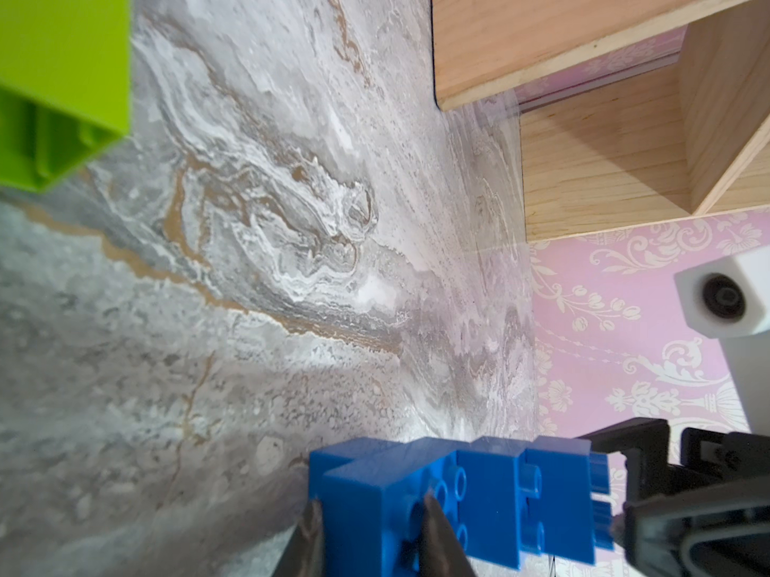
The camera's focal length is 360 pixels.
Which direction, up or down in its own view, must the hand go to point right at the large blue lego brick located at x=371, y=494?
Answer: Up
